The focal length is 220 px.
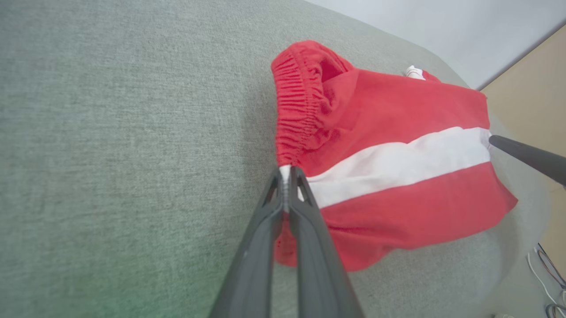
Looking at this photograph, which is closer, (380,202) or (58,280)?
(58,280)

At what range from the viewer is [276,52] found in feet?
0.668

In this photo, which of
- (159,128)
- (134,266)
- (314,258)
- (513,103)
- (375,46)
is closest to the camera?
(314,258)

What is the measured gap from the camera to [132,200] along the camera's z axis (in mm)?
101

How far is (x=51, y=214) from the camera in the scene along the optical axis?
8.6 cm

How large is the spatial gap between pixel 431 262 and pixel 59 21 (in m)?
0.319

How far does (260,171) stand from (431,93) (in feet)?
0.637

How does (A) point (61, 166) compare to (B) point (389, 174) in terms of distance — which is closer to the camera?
(A) point (61, 166)

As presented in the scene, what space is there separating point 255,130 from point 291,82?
0.040 m

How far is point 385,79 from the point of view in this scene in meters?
0.186

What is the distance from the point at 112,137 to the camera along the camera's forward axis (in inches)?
4.28

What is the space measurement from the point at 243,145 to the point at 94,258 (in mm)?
91

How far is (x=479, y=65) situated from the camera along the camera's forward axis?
0.924 m

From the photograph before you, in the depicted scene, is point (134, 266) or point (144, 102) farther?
point (144, 102)

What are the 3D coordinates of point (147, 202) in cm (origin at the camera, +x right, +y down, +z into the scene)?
(-6.6, 1.7, 10.3)

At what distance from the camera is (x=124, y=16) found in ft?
0.495

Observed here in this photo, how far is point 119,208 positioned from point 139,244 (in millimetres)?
19

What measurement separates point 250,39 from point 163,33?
2.96 inches

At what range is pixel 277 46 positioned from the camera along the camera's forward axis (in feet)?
0.690

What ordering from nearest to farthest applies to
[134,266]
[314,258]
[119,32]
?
[314,258]
[134,266]
[119,32]

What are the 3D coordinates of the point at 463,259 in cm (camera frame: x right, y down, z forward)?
(16.9, 8.5, 19.4)

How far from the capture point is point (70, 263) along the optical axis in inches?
3.25

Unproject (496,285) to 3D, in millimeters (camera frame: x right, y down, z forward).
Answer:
(218, 120, 206)
